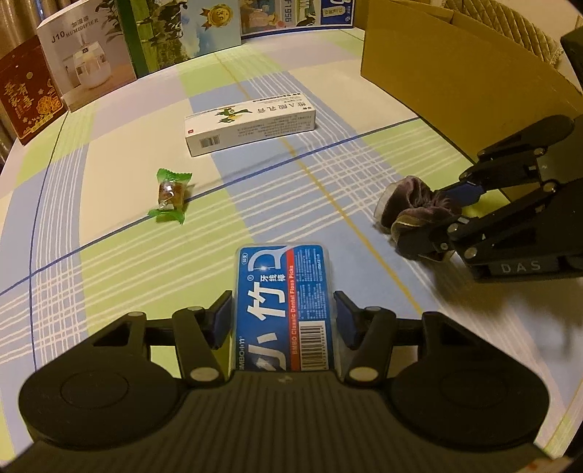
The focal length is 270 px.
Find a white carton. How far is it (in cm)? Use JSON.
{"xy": [254, 120], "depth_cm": 23.4}
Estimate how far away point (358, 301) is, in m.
0.169
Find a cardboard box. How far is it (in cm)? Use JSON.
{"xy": [474, 84], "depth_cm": 19.0}
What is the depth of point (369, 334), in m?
0.080
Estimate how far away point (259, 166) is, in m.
0.238
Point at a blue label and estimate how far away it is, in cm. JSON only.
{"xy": [282, 330], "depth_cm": 12.5}
